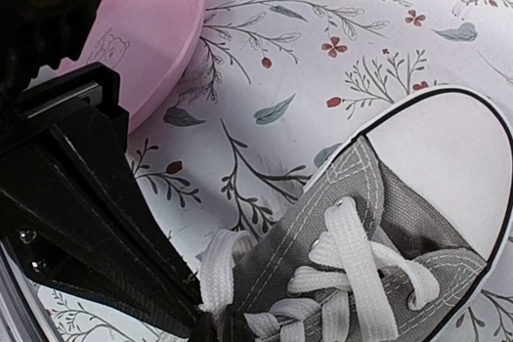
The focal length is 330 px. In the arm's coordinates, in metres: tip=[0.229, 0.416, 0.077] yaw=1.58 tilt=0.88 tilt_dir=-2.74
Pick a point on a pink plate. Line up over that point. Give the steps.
Pink plate: at (145, 33)
Spot straight below the gripper: (248, 315)
Error right in the picture ≈ -0.087 m
Error up in the picture ≈ 0.191 m
Picture right, in the arm's axes = (cos(yaw), sin(yaw)) = (cos(1.58), sin(1.58)) = (-0.009, 1.000)
Picture up, in the arm's axes = (-sin(yaw), cos(yaw)) = (-1.000, -0.009)
Move = error right × picture right + error up × picture up = -0.087 × (-0.009, 1.000) + 0.191 × (-1.000, -0.009) = (-0.190, -0.089) m
Target = tip + move = (0.229, 0.416) + (-0.190, -0.089) = (0.039, 0.327) m
Length of the move = √((-0.190)² + (-0.089)²) = 0.210 m
Lined up before moving (within 0.02 m)? 0.210 ≥ 0.02, so no
